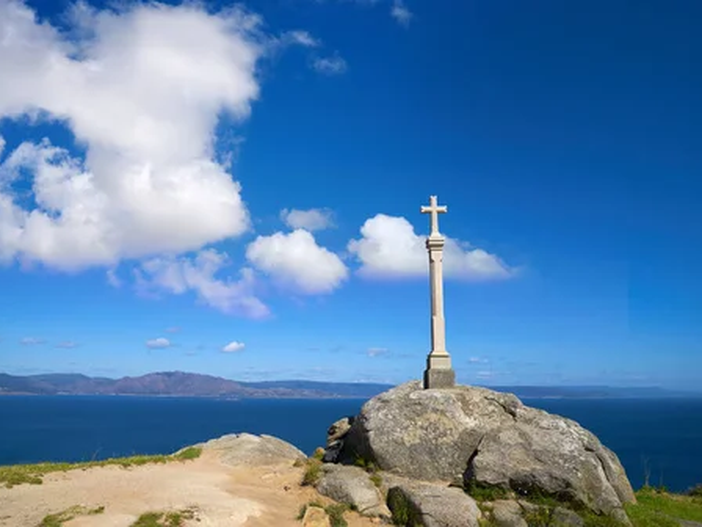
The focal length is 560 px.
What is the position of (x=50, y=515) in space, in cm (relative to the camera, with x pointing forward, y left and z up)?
(1091, 608, -511)

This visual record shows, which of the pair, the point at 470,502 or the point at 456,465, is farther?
the point at 456,465

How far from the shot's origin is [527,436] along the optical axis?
15.1m

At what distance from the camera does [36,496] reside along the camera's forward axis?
12419 mm

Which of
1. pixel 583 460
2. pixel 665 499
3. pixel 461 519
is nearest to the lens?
pixel 461 519

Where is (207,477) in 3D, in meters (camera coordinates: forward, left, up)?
(15.96, 4.16, -6.21)

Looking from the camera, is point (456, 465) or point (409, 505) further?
point (456, 465)

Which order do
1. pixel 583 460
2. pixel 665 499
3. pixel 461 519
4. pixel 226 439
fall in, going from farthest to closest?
pixel 226 439 → pixel 665 499 → pixel 583 460 → pixel 461 519

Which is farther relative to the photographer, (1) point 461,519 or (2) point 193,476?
(2) point 193,476

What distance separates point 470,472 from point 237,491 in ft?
19.7

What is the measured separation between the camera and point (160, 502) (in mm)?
12387

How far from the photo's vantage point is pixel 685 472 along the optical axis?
6550 centimetres

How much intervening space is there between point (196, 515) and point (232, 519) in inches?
30.7

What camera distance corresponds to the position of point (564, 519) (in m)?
12.6

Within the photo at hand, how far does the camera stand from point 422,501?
1261 centimetres

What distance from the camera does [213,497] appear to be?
43.5 ft

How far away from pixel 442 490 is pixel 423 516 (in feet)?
4.12

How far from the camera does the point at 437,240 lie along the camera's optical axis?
66.3ft

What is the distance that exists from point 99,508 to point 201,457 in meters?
7.60

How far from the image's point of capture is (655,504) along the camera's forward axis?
54.1ft

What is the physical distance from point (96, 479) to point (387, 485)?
791 centimetres

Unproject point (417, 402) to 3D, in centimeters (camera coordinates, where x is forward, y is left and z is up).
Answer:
(1653, -191, -405)

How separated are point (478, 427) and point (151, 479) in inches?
363
